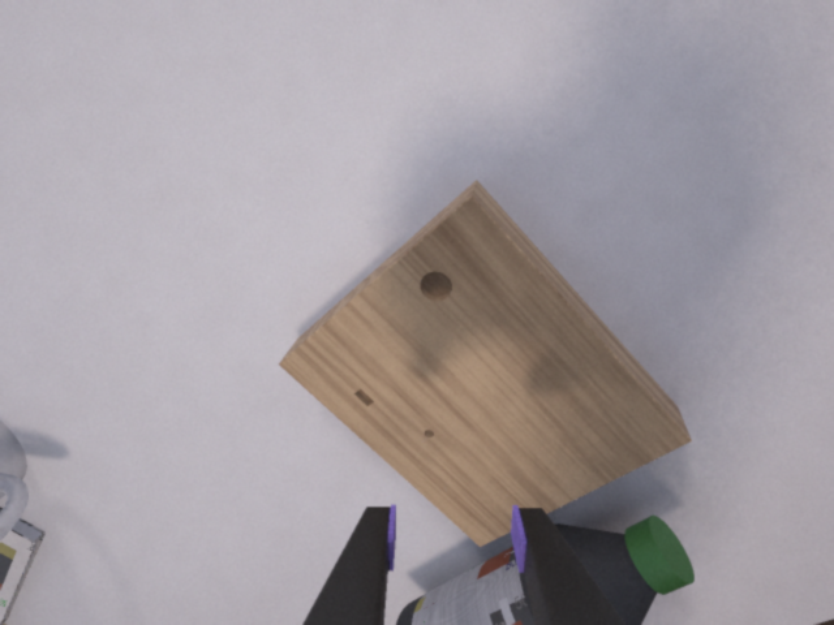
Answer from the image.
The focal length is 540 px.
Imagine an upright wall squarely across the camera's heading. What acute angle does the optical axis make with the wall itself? 29°.
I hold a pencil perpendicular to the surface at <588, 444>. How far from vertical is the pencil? 0°.
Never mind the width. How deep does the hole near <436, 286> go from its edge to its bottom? 5 millimetres.
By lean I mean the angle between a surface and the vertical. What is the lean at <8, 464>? 0°.
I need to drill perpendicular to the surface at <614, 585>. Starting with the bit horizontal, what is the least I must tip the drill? 44°.
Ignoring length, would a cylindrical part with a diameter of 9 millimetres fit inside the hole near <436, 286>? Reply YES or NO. YES.
